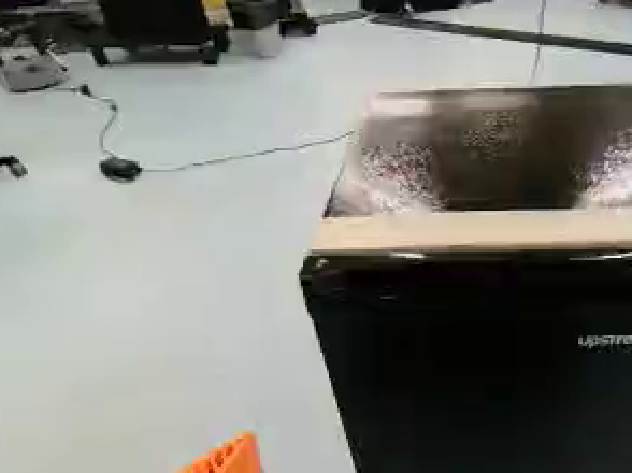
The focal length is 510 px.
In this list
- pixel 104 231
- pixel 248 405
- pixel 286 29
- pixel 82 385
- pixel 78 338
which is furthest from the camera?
pixel 286 29

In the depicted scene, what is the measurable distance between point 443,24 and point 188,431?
4.542m

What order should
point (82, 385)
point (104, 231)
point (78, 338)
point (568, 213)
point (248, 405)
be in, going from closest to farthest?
point (568, 213)
point (248, 405)
point (82, 385)
point (78, 338)
point (104, 231)

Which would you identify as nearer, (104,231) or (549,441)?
(549,441)

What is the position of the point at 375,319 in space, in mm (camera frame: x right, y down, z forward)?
(41, 60, 377)

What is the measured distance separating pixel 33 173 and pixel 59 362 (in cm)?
155.0

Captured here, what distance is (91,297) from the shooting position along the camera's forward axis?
74.93 inches

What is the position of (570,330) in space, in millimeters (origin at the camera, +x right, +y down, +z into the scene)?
(183, 65, 342)

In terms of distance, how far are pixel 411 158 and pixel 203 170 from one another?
2.248 metres

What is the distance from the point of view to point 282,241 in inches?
79.39

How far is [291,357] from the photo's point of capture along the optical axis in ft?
4.803

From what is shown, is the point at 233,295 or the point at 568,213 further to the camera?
the point at 233,295

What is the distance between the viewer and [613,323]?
0.331 meters

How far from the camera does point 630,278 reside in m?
0.322

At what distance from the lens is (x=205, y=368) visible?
58.78 inches

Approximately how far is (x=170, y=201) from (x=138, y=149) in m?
0.691

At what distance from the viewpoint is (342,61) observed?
4094 millimetres

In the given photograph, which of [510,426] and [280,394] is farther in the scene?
[280,394]

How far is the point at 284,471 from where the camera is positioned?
3.735 feet

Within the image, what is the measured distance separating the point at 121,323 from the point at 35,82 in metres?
3.115

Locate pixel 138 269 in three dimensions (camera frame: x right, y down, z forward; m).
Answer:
(-0.581, 0.132, 2.011)

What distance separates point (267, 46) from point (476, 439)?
423.1 centimetres

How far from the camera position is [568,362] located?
0.357 meters
